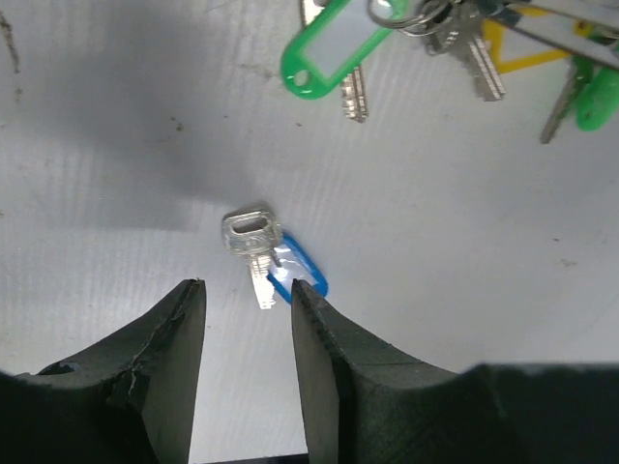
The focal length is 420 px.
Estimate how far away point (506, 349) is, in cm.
30.6
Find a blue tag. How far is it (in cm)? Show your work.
Position in the image: (298, 268)
Edges: (275, 287), (310, 259)
Span in pixels = sqrt((310 - 275)^2 + (287 - 259)^2) = 45 px
Physical span: about 2.0 cm
Distance from the camera = focal length * physical span / span in pixels = 420 * 2.0 / 45 = 18.7 cm
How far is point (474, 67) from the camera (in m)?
0.163
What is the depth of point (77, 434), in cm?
5.0
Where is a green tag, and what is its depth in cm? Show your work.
Position in the image: (332, 45)
Edges: (308, 25), (352, 68)
Span in pixels = sqrt((352 - 308)^2 + (68 - 25)^2) = 62 px
Physical span: about 2.1 cm
Distance from the camera = focal length * physical span / span in pixels = 420 * 2.1 / 62 = 14.2 cm
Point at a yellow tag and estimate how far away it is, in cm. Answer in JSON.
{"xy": [494, 29], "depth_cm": 15.3}
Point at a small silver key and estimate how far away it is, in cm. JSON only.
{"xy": [250, 227], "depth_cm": 17.3}
